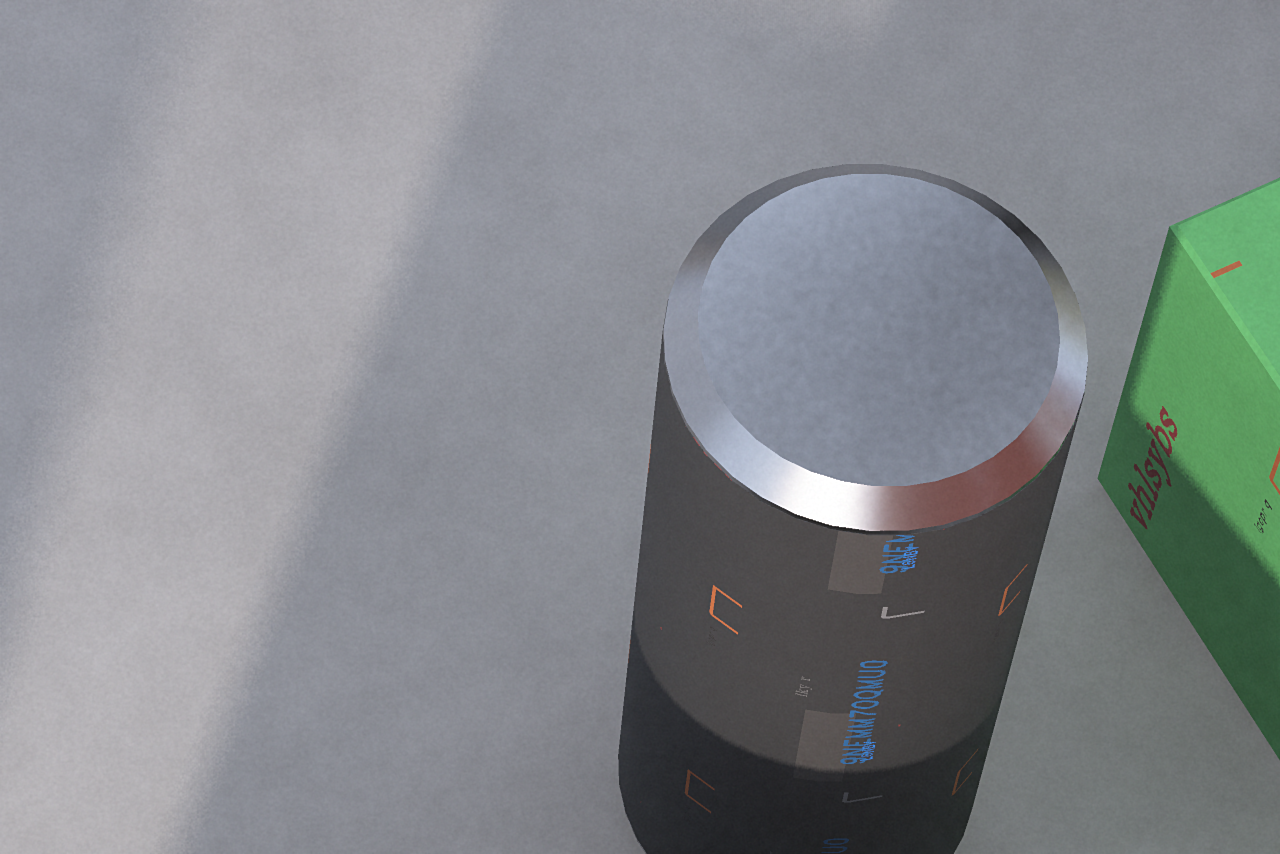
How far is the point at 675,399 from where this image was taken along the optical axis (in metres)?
0.563

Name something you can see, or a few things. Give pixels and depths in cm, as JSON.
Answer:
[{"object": "can", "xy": [842, 514], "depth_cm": 55.4}]

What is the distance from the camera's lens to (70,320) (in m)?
0.714

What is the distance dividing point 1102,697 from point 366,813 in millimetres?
113

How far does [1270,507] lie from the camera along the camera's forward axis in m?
0.650

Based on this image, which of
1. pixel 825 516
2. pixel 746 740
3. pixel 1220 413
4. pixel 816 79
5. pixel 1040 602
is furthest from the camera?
pixel 816 79

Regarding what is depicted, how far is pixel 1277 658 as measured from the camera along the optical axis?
0.670 m

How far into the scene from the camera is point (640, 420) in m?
0.710

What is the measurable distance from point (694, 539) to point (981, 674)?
0.166 ft

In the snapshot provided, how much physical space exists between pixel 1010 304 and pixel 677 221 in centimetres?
16.7

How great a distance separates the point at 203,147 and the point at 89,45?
0.089 feet

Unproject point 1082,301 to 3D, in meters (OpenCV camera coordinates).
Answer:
(0.070, -0.020, 0.724)

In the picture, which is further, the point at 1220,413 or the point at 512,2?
the point at 512,2

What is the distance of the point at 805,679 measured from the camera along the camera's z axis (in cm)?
59.2

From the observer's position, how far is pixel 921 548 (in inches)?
22.04

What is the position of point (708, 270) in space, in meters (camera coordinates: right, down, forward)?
(0.009, -0.019, 0.567)

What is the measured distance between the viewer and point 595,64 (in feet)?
2.434

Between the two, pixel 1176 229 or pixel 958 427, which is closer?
pixel 958 427
